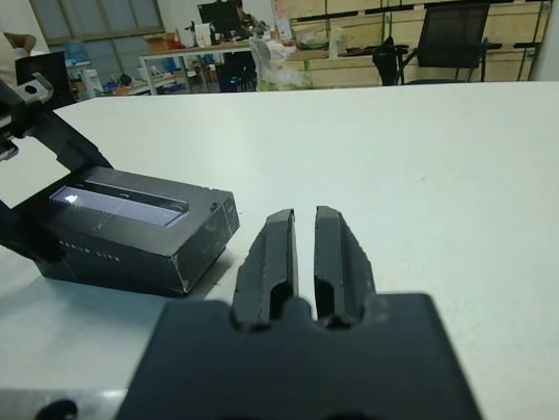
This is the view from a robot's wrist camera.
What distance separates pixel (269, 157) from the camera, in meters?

roughly 0.343 m

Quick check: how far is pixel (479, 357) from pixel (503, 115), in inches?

roughly 14.4 in

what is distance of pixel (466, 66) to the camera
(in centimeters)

roughly 195.2 cm

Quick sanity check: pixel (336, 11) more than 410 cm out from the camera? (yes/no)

no

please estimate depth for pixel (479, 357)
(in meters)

roughly 0.116 m

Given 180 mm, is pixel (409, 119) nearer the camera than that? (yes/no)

no

